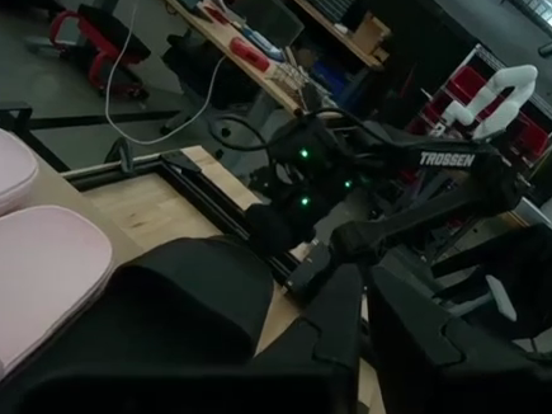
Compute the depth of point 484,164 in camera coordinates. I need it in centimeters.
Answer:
59.0 cm
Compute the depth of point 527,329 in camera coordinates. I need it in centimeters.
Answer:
191.7 cm
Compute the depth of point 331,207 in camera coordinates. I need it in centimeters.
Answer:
57.0 cm
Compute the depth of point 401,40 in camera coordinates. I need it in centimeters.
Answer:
419.6 cm
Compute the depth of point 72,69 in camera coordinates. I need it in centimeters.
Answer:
268.8 cm
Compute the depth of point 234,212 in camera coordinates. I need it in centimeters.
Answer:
77.0 cm
